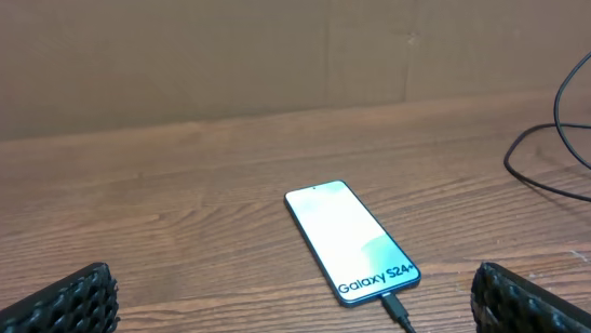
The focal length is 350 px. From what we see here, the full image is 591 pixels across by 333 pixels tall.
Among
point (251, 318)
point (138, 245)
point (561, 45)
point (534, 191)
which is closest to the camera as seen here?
point (251, 318)

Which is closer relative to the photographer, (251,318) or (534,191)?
(251,318)

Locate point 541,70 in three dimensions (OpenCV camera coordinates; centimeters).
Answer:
(46.7, -18.2, 67.2)

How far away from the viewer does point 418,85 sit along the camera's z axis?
0.645 m

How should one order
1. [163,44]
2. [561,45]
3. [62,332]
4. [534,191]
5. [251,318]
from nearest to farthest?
[62,332], [251,318], [534,191], [163,44], [561,45]

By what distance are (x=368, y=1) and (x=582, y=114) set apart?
39.0cm

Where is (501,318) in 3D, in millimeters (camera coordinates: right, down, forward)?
(48, 35, 84)

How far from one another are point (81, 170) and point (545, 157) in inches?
24.71

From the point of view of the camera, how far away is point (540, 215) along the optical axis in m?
0.371

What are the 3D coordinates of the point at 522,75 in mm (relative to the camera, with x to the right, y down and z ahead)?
(428, -173, 669)

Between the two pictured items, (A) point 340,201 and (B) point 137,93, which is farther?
(B) point 137,93

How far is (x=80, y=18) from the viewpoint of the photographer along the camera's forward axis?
0.506 m

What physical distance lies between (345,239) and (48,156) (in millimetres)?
468

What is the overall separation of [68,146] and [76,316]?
56.6 cm

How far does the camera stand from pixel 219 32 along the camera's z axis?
21.45 inches

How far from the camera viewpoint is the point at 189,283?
0.306 metres

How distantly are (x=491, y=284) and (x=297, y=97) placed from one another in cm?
55.6

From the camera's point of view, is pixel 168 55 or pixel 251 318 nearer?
pixel 251 318

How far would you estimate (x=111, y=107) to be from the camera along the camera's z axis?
0.582 metres

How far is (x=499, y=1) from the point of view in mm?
588

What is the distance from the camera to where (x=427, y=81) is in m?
0.643

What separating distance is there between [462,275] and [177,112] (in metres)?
0.495

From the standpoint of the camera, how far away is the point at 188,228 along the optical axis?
369mm
